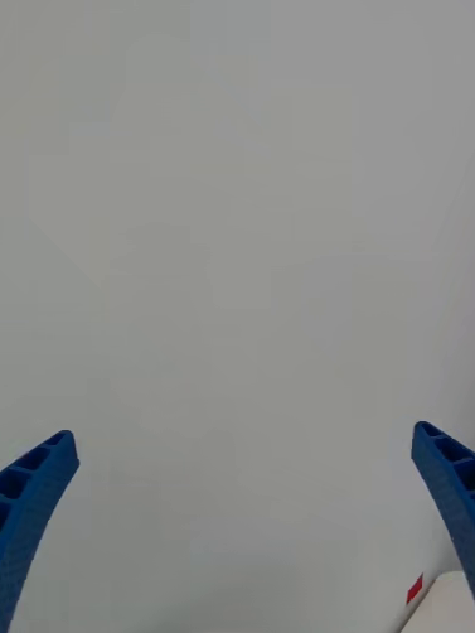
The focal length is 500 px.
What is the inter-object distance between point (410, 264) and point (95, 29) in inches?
12.03

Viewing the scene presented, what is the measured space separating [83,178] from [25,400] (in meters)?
0.093

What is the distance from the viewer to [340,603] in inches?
16.21

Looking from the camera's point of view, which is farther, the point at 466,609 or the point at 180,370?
the point at 466,609

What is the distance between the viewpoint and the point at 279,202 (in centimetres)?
29.1

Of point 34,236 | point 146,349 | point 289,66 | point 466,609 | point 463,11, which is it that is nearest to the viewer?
point 34,236

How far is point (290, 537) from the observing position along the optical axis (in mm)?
344

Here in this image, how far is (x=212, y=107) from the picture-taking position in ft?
0.806

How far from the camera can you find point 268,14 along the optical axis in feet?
0.866

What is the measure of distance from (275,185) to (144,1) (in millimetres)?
115

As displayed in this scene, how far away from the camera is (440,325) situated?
0.471 meters

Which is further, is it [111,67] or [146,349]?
[146,349]

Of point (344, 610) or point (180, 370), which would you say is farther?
point (344, 610)

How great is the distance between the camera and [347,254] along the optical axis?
0.347 m

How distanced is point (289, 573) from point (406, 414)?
17.6cm

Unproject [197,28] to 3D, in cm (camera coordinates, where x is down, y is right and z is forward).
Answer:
(-13.9, -1.9, 23.3)

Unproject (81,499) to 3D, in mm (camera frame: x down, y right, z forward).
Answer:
(82, -70, 225)

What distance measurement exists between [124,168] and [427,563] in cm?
54.4

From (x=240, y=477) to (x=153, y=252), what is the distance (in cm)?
14.7

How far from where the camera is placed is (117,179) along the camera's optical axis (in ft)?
0.707

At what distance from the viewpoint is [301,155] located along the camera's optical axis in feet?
0.981

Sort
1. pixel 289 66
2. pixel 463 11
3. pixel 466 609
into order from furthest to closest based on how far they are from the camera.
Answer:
pixel 466 609 > pixel 463 11 > pixel 289 66

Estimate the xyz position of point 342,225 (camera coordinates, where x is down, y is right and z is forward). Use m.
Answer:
(-0.063, 0.072, 0.339)
